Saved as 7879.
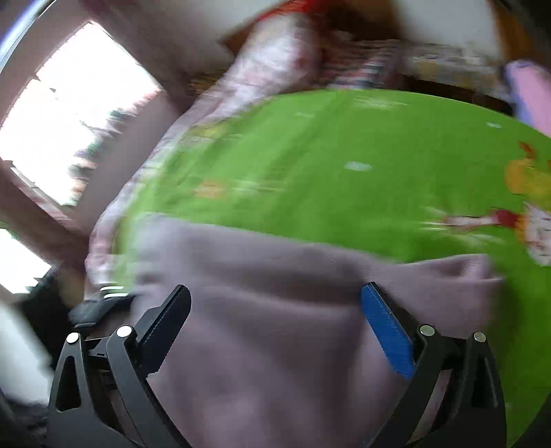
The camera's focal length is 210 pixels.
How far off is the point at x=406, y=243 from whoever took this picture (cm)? 12.1 cm
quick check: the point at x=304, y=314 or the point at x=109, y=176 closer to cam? The point at x=304, y=314
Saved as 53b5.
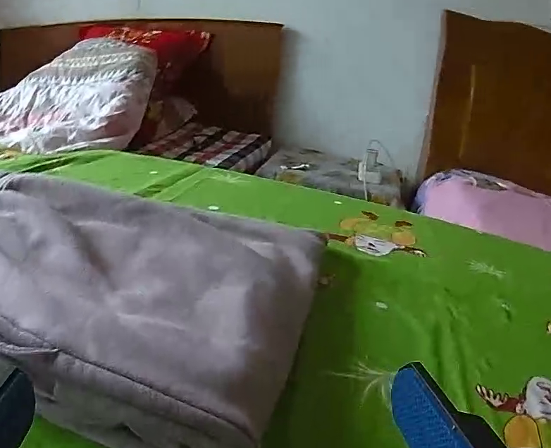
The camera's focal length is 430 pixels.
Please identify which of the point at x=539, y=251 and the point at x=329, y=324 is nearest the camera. The point at x=329, y=324
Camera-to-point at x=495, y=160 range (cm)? 137.6 cm
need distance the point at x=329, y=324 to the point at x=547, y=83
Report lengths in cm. 146.2 cm
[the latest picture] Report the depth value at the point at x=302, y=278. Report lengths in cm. 32.2 cm
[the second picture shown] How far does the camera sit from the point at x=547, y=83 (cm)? 127.4 cm
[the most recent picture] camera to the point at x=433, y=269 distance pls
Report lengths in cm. 43.7 cm
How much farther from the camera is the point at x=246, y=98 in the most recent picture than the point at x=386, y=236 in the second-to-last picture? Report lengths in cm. 151.5 cm
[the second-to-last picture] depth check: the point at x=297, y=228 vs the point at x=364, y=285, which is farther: The point at x=297, y=228
